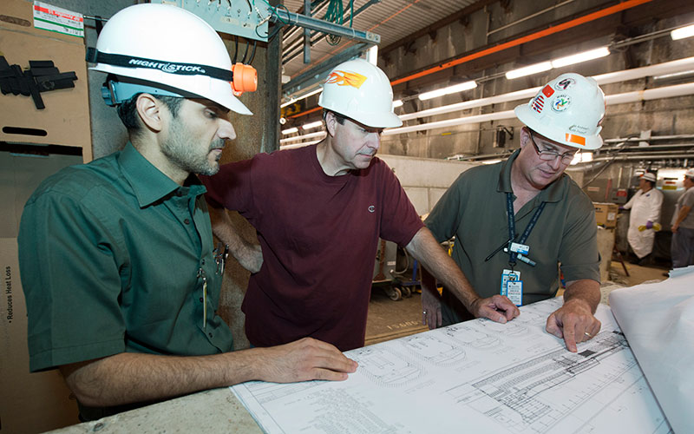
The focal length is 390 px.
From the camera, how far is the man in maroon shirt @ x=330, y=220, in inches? 43.2 in
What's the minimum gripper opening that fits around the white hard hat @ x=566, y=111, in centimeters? 25.3 cm
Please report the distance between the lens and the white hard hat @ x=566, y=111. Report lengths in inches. 43.3 in
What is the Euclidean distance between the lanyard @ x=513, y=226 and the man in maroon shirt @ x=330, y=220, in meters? 0.548 m
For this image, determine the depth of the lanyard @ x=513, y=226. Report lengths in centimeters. 116.1 cm
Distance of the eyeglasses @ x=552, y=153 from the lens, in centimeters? 111.6 cm
